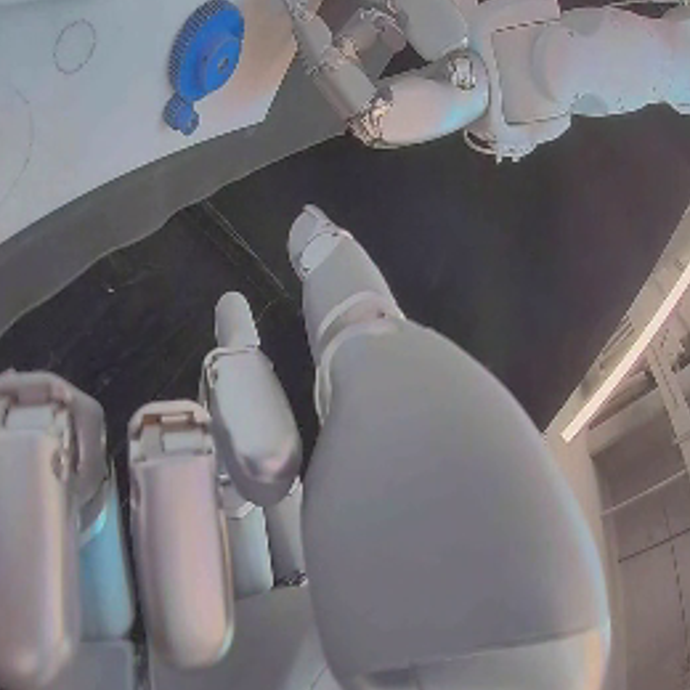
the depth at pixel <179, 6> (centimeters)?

16.1 centimeters.

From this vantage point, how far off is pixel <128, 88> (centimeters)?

17.2 centimeters.

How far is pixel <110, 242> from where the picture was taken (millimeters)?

264 millimeters.

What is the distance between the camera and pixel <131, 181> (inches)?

9.4 inches.

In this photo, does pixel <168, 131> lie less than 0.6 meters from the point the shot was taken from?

Yes.

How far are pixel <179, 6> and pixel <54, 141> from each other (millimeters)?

94 millimeters.

